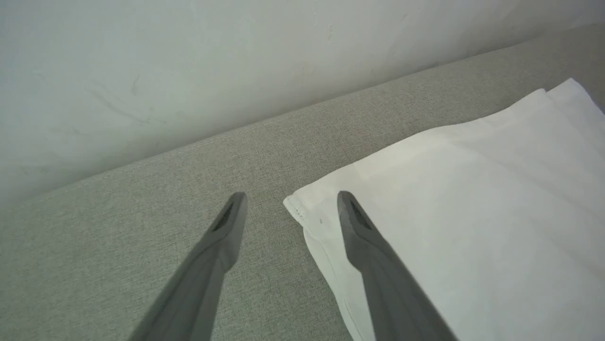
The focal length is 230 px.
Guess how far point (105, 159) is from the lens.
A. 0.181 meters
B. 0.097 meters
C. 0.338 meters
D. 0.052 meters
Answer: C
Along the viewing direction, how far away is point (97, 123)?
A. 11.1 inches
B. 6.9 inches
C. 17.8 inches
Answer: A
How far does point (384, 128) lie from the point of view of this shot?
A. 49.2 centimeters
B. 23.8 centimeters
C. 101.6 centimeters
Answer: B
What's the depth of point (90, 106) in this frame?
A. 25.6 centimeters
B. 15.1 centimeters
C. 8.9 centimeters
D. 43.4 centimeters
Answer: A
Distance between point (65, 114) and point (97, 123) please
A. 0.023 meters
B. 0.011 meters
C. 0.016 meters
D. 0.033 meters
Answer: D
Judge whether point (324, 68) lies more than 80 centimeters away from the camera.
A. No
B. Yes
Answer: A
